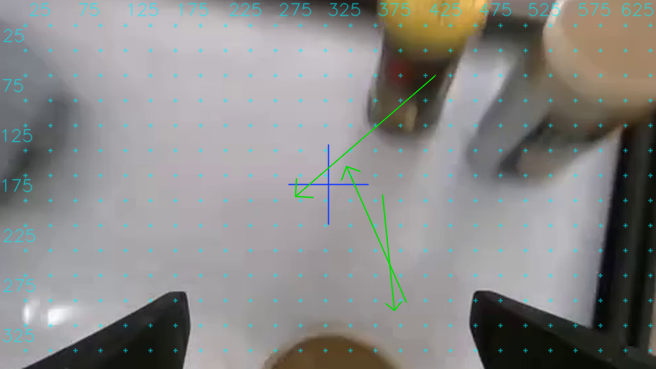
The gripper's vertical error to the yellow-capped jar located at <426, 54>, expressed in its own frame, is 64 millimeters up.
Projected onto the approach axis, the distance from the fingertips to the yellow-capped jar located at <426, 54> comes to 119 millimeters.
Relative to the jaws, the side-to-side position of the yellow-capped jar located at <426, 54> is 50 millimeters to the right.
